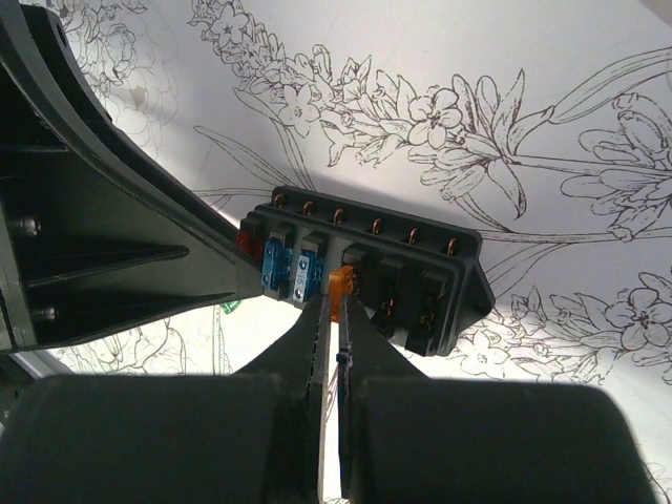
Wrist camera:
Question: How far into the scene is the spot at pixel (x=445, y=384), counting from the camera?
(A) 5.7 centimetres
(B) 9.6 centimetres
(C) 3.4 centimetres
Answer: (C) 3.4 centimetres

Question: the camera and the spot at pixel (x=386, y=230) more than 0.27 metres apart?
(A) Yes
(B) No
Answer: (B) No

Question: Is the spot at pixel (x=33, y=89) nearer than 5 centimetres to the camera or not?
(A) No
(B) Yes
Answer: (A) No

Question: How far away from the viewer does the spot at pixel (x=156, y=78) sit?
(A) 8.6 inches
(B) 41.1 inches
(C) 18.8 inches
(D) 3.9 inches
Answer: (A) 8.6 inches

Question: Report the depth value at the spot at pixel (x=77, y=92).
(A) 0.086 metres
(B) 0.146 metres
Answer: (B) 0.146 metres

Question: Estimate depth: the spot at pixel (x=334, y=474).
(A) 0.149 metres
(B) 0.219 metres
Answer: (B) 0.219 metres

